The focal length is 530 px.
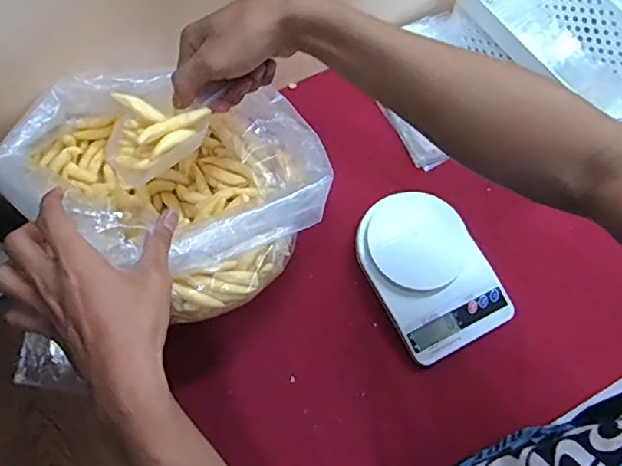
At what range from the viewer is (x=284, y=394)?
0.56 metres

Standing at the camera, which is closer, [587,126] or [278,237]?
[587,126]

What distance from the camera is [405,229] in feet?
2.02

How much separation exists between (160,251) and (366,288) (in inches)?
12.07

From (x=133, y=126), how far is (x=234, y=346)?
0.852 feet

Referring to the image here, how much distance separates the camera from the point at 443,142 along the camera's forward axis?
0.40 meters

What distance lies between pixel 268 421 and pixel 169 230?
257 mm

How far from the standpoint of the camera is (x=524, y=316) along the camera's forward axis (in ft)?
2.10

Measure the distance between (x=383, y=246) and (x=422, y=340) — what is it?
0.364ft

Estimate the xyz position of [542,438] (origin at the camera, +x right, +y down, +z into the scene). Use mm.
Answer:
(172, 153, 404)

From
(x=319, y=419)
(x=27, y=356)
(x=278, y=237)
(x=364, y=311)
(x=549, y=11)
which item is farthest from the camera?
(x=549, y=11)

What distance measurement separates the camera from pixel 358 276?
0.63 metres

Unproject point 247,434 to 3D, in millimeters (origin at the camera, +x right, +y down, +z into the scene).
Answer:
(-65, 205, 538)

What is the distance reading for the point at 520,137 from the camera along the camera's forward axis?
369 mm

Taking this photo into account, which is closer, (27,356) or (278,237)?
(27,356)

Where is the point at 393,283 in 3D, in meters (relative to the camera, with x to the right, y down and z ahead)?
(0.091, 0.056, 0.594)

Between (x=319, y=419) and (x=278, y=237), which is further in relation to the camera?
(x=319, y=419)

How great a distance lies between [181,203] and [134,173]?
90 millimetres

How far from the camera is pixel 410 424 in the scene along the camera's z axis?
57.0cm

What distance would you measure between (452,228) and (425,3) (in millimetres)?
294

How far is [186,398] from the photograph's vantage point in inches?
20.92

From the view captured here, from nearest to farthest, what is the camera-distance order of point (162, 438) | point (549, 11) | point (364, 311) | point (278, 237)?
point (162, 438)
point (278, 237)
point (364, 311)
point (549, 11)

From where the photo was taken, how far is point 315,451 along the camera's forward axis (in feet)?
1.79
